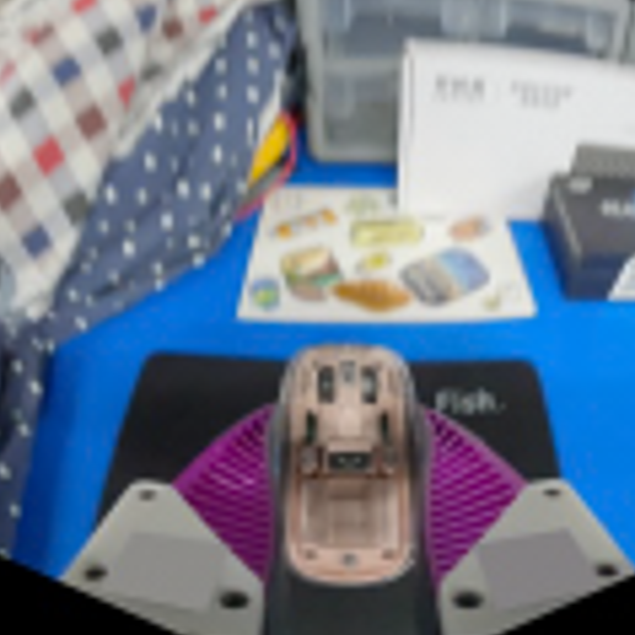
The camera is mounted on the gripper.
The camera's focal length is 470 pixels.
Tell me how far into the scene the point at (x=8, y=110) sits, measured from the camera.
8.9 in
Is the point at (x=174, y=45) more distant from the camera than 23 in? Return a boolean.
false
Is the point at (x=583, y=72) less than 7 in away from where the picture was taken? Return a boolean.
false
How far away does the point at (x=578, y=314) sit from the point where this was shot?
12.2 in
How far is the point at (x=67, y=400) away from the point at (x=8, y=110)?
7.8 in
